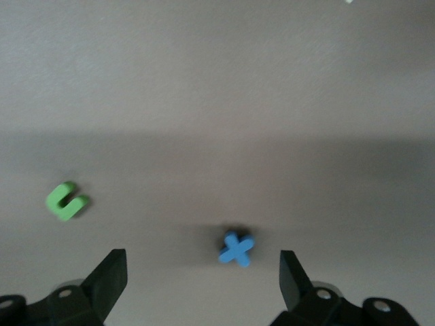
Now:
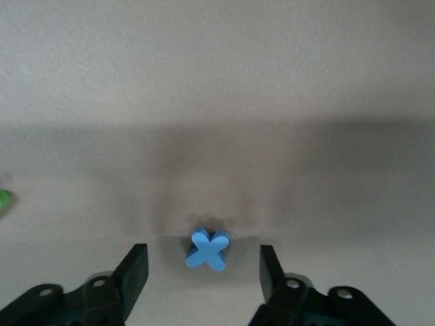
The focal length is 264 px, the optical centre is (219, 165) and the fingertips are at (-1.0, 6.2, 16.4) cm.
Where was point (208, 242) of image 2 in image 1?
[237, 243]
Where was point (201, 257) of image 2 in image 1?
[231, 254]
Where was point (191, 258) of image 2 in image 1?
[223, 255]
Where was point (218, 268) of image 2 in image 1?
[244, 264]
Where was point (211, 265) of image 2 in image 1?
[238, 261]
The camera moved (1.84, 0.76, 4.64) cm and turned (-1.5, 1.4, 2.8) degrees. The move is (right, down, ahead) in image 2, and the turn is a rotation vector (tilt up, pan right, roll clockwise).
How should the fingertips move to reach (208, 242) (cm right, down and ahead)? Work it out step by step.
Match in image 1: (237, 243)
Lens distortion: small
Without the rotation = (237, 243) rotated by (1.5, -1.4, -2.8) degrees = (234, 235)
Shift in x = 234 − 208 = 26 px
Pixels from centre = 234 − 219 = 15 px
Depth = (focal length × move right − pixels from centre × move ahead) ÷ shift = (264 × 1.84 − 15 × 4.64) ÷ 26 = (485.76 − 69.6) ÷ 26 = 416.16 ÷ 26 = 16.0 cm
Right of the camera = (x − centre x) × depth ÷ focal length = (208 − 219) × 16.0 ÷ 264 = -0.7 cm
Down from the camera = (y − centre y) × depth ÷ focal length = (242 − 165) × 16.0 ÷ 264 = 4.7 cm
Offset = (right, down, depth) − fingertips = (-0.7, 4.7, 16.0) − (-1.0, 6.2, 16.4) = (0.3, -1.5, -0.4) cm
Would closing now pinch that exact spot? maybe
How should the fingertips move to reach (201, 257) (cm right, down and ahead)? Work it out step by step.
Match in image 1: (231, 254)
Lens distortion: small
Without the rotation = (231, 254) rotated by (1.5, -1.4, -2.8) degrees = (229, 246)
Shift in x = 229 − 201 = 28 px
Pixels from centre = 229 − 219 = 10 px
Depth = (focal length × move right − pixels from centre × move ahead) ÷ shift = (264 × 1.84 − 10 × 4.64) ÷ 28 = (485.76 − 46.4) ÷ 28 = 439.36 ÷ 28 = 15.7 cm
Right of the camera = (x − centre x) × depth ÷ focal length = (201 − 219) × 15.7 ÷ 264 = -1.1 cm
Down from the camera = (y − centre y) × depth ÷ focal length = (257 − 165) × 15.7 ÷ 264 = 5.5 cm
Offset = (right, down, depth) − fingertips = (-1.1, 5.5, 15.7) − (-1.0, 6.2, 16.4) = (-0.1, -0.7, -0.7) cm
Would closing now pinch that exact spot? yes
